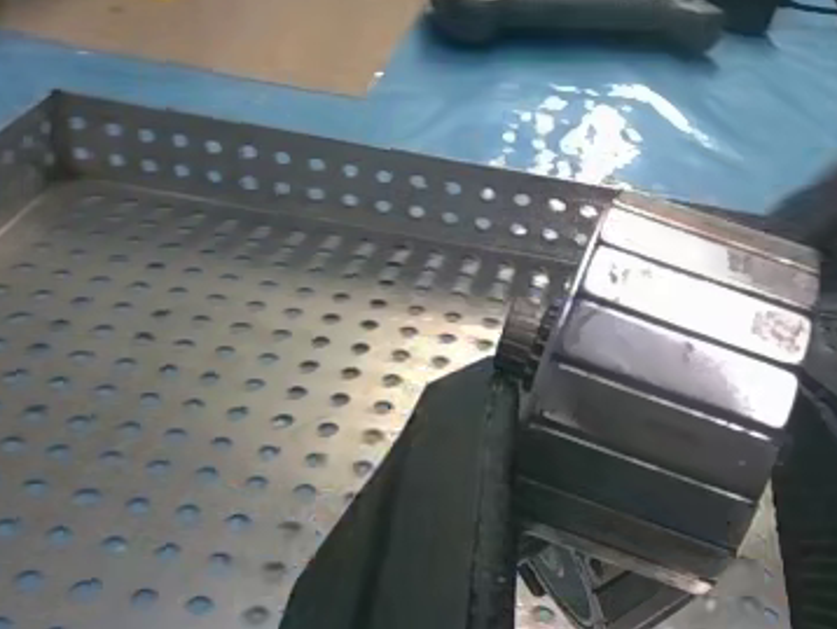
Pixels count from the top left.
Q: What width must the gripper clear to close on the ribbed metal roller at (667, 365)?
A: 2.4 centimetres
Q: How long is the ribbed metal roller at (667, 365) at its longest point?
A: 4.9 centimetres
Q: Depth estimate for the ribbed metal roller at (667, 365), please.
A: 8.6 centimetres
